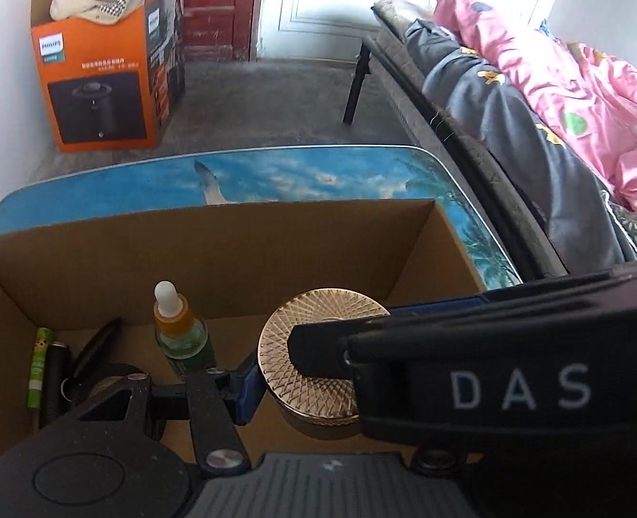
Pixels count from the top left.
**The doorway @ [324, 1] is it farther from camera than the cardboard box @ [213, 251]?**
yes

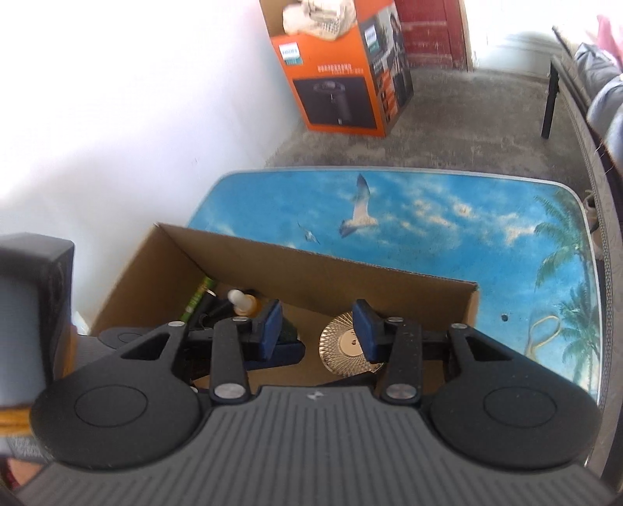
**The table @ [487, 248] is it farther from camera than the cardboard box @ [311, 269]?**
yes

